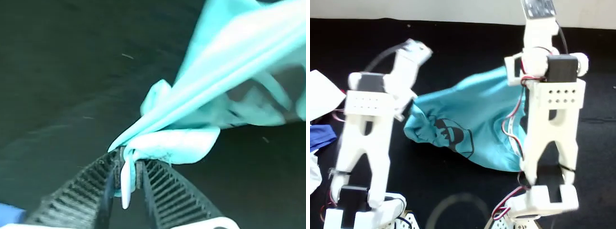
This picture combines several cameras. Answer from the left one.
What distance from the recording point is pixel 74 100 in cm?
22.2

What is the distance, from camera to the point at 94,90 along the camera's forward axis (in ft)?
0.715

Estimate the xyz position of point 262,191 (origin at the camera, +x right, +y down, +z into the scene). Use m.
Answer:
(0.095, 0.067, 0.223)

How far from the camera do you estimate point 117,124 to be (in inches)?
8.77

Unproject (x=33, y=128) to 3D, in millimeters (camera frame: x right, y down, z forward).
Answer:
(-108, 12, 231)

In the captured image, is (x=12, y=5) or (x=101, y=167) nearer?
(x=101, y=167)

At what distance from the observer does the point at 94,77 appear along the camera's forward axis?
21.5 cm

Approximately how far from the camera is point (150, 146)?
0.123m

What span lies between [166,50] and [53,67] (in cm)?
9.7

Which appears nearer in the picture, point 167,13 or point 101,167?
point 101,167

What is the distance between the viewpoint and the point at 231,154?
0.219 meters

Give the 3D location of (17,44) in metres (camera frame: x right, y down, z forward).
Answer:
(-0.114, -0.059, 0.215)

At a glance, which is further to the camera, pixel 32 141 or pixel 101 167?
pixel 32 141

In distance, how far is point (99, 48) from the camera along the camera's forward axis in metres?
0.209

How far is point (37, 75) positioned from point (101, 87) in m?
0.056

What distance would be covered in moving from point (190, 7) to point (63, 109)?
0.445ft

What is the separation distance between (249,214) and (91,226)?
0.193m

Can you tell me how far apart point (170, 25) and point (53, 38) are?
0.319 ft

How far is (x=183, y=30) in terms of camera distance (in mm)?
201

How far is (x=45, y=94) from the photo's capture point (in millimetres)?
223

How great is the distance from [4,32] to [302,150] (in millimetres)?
268
